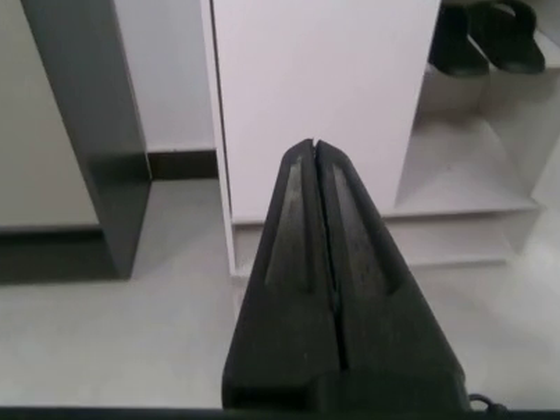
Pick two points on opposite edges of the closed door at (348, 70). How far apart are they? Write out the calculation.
Real size ≈ 21.4 cm
Edges: (221, 70), (424, 70)
Apparent size = 424 - 221 = 203 px
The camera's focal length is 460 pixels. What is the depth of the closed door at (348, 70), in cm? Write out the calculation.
Depth = focal length · real size / apparent size = 460 · 21.4 / 203 = 48.5 cm
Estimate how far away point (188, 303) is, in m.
0.651
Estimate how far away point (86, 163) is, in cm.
54.1
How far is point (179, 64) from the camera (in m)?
0.728
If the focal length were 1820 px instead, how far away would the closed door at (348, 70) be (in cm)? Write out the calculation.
Depth = focal length · real size / apparent size = 1820 · 21.4 / 203 = 191.9 cm
